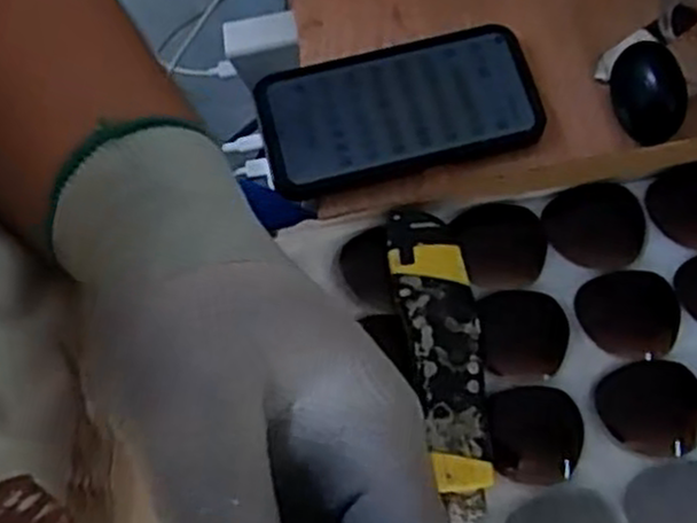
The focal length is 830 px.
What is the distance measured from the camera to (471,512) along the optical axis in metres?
0.397

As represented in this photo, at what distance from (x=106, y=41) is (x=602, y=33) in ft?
1.171

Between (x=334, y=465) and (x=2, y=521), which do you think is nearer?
(x=334, y=465)

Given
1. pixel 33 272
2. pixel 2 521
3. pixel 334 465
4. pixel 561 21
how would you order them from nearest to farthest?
pixel 334 465
pixel 2 521
pixel 33 272
pixel 561 21

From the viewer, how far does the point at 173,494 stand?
0.180m

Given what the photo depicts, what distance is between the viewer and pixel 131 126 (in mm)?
239

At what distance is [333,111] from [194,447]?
346mm

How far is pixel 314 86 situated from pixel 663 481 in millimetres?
297

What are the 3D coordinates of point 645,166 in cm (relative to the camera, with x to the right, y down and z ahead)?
(16.5, -5.2, 45.4)

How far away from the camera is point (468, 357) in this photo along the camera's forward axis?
0.414 m

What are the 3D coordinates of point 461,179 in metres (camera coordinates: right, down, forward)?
(0.066, -0.048, 0.484)

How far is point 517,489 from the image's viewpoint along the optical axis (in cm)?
40.9

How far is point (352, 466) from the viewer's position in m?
0.192

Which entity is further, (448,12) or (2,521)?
(448,12)

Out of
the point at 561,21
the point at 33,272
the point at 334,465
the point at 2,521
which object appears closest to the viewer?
the point at 334,465

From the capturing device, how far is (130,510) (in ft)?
0.891

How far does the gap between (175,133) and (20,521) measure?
0.390ft

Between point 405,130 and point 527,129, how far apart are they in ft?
0.241

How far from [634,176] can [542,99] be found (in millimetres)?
80

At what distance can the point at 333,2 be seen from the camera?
542 mm

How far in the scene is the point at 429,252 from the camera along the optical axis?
1.414ft

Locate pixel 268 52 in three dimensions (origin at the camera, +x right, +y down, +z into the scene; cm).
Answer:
(-5.6, -14.8, 59.3)

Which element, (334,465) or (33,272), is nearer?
(334,465)
